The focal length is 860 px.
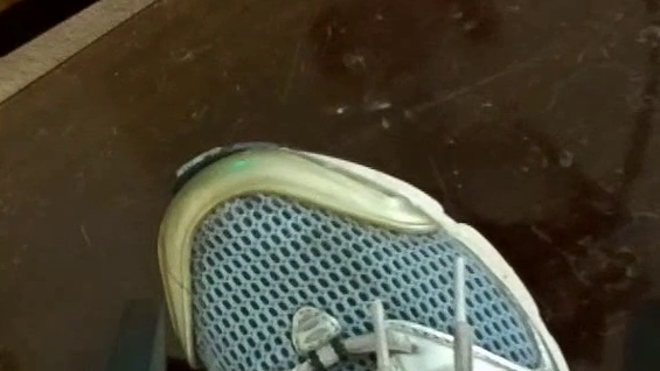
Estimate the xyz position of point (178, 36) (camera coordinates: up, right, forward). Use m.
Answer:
(0.058, -0.060, 0.334)

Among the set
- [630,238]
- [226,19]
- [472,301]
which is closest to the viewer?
[472,301]

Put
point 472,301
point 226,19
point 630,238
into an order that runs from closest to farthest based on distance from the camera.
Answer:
point 472,301 → point 630,238 → point 226,19

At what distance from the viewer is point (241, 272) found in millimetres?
262

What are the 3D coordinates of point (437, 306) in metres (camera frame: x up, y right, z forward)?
(-0.035, 0.030, 0.247)

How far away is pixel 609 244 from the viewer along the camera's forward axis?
0.302m

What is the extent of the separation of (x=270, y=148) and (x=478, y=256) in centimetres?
7.1

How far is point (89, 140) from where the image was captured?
337mm

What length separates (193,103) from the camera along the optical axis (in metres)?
0.331

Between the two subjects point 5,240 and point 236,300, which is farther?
point 5,240

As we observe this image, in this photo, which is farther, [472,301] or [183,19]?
[183,19]

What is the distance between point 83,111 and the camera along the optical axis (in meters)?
0.338

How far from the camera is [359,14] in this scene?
323mm

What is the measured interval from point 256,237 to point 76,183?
4.33 inches

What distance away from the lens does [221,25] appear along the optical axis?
33.1 centimetres

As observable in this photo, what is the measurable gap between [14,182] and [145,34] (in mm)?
81

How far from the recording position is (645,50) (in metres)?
0.305

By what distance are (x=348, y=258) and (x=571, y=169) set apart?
0.312 feet

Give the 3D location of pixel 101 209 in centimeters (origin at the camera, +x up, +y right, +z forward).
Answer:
(-1.0, -9.2, 33.4)

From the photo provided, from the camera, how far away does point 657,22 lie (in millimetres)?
306

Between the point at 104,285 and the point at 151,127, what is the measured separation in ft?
0.214

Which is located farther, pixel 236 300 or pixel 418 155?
pixel 418 155

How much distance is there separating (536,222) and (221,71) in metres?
0.129
